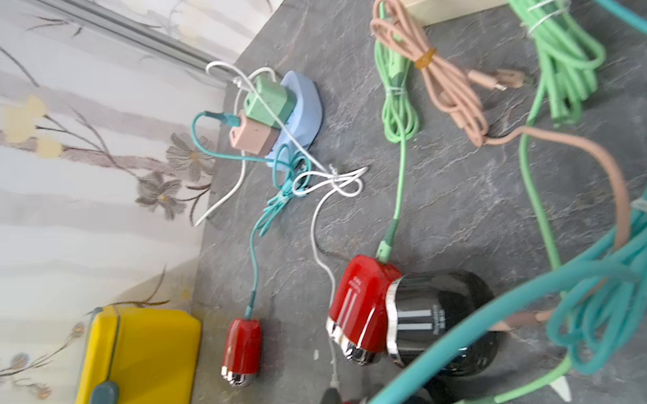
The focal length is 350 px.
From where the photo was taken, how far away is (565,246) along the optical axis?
172mm

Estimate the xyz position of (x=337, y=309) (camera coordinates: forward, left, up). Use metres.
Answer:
(0.264, -0.012, -0.076)

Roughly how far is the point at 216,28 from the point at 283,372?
651mm

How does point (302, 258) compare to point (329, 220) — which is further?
point (302, 258)

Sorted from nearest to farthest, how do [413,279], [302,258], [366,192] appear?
[413,279] → [366,192] → [302,258]

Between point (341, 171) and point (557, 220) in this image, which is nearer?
point (557, 220)

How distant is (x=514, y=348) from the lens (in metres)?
0.183

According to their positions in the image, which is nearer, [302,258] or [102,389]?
[302,258]

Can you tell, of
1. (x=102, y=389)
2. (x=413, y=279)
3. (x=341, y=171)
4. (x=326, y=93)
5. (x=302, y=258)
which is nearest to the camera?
(x=413, y=279)

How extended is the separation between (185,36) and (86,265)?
478 millimetres

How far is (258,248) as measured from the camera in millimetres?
499

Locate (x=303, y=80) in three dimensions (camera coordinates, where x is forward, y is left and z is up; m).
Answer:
(0.422, 0.021, 0.134)

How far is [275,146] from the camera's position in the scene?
43.7cm

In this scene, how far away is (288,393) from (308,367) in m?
0.045

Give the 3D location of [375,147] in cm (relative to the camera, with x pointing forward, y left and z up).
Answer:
(32.1, -4.9, 4.6)

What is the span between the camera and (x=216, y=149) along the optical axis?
85.4 centimetres

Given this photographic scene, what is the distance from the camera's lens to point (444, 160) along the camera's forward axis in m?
0.250

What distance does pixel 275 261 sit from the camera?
44.9cm

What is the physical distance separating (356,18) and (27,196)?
0.643m

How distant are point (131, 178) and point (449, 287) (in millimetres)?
731

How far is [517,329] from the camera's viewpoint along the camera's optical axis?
0.604 feet

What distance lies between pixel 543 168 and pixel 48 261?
0.783 meters

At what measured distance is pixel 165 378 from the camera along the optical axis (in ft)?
1.940
